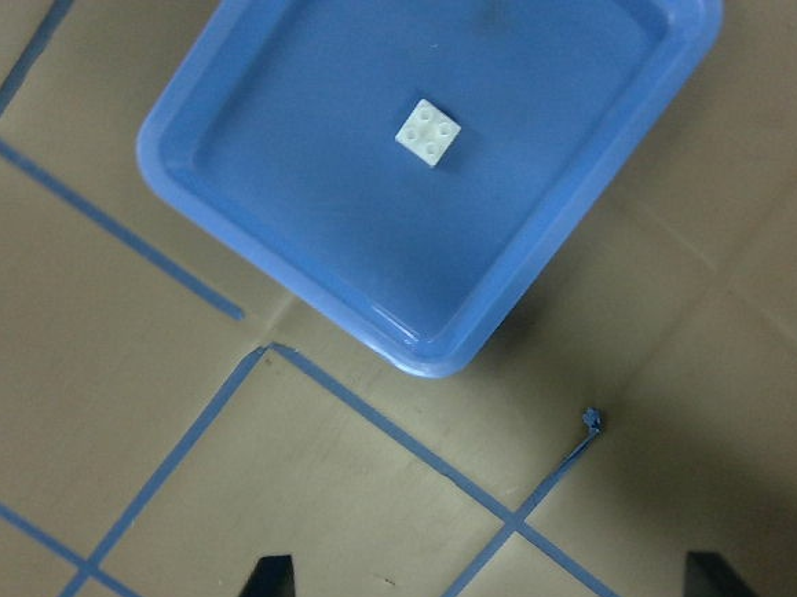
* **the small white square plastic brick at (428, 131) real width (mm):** 32
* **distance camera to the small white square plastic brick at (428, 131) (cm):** 43
